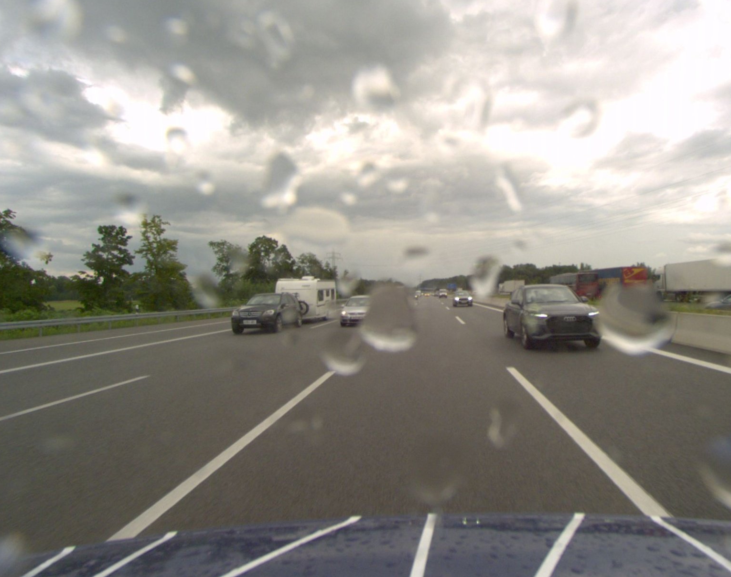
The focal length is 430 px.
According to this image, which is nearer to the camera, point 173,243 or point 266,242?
point 173,243

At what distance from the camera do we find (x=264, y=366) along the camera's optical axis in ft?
35.0

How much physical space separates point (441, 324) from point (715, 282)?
30.0 meters

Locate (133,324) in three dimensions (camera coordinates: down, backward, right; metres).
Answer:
(2.33, -30.15, -14.21)

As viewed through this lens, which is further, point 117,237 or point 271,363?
point 117,237

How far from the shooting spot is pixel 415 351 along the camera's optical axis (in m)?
11.9

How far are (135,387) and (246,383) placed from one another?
215 cm

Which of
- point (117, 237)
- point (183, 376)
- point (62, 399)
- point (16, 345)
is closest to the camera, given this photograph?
point (62, 399)

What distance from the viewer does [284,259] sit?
251 ft

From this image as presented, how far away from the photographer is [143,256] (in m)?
44.5

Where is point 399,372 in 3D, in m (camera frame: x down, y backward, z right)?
(1.75, -9.06, 0.79)

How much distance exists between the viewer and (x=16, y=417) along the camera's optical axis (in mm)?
7284

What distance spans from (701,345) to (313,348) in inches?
418

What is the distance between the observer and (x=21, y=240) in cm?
3158

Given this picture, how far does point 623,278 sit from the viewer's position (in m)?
41.6

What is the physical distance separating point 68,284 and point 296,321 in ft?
88.2

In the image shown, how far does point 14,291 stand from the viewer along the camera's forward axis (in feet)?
109

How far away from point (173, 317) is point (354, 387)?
3362 centimetres

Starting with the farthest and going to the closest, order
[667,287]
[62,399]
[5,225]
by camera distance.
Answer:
1. [667,287]
2. [5,225]
3. [62,399]

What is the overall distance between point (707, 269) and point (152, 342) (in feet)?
139

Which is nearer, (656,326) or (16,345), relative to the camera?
(656,326)

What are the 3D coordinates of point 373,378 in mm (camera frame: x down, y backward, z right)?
(1765, -8526, 236)

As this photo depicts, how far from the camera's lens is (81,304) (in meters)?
37.8
